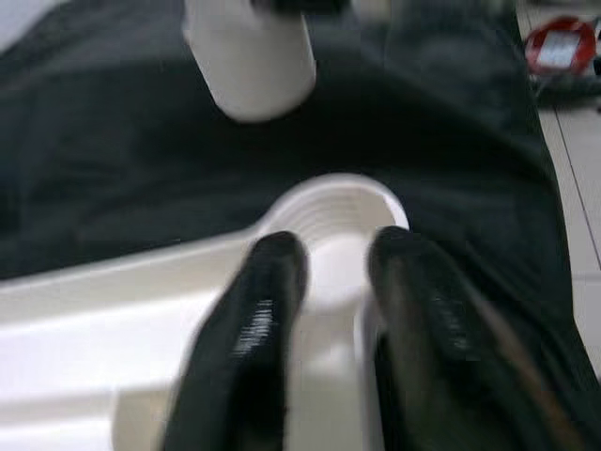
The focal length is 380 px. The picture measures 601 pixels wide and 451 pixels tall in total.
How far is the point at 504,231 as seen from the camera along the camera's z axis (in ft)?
0.581

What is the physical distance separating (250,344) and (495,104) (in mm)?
221

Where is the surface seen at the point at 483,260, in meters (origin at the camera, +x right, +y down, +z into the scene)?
(0.078, 0.016, 0.169)

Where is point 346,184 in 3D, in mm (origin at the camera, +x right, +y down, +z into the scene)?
(17, -16, 152)

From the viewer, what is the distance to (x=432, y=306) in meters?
0.064

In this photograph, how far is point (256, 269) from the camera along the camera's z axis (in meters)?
0.076

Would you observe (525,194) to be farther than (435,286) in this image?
Yes

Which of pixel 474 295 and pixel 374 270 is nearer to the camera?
pixel 474 295

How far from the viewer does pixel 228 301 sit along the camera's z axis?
0.226 ft

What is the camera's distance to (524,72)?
240 mm

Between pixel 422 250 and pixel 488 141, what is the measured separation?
0.518 ft

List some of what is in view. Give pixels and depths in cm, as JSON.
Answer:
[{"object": "empty round socket", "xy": [338, 212], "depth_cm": 15.7}]

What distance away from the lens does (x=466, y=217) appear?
0.184 meters

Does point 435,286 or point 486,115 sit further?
point 486,115

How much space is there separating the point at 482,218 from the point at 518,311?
0.048m

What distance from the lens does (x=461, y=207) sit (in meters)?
0.188

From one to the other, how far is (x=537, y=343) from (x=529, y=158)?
0.326ft

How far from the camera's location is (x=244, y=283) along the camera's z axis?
0.072 meters
